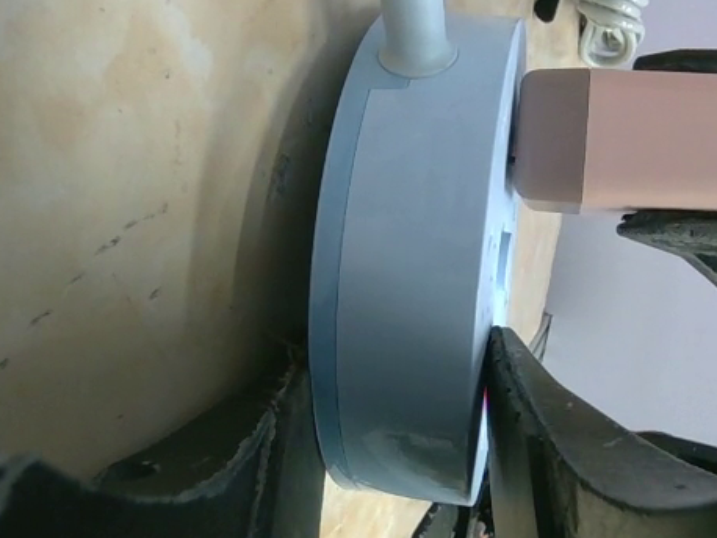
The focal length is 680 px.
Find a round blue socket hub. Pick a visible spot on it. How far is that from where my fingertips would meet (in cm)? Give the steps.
Where the fingertips would meet: pixel (403, 335), depth: about 14.9 cm
Round blue socket hub: pixel (418, 199), depth: about 10.8 cm
Forward = object depth - fingertip depth = 10.8 - 14.9 = -4.1 cm
Right of the fingertips: about 0.2 cm
Down from the fingertips: about -2.7 cm
Straight-line distance = sqrt(forward^2 + right^2 + down^2) = sqrt((-4.1)^2 + 0.2^2 + (-2.7)^2) = 4.9 cm
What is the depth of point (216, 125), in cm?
10.2
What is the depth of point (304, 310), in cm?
14.4
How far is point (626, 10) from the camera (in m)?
0.419
